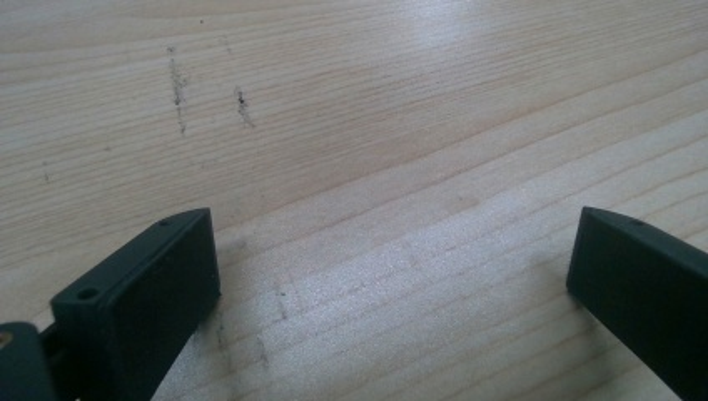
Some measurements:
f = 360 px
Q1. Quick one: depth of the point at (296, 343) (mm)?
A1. roughly 92 millimetres

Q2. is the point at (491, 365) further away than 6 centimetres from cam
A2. yes

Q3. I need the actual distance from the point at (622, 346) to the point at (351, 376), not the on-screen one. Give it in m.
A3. roughly 0.069 metres

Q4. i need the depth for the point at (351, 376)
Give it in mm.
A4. roughly 88 millimetres

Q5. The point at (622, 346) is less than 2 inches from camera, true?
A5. no

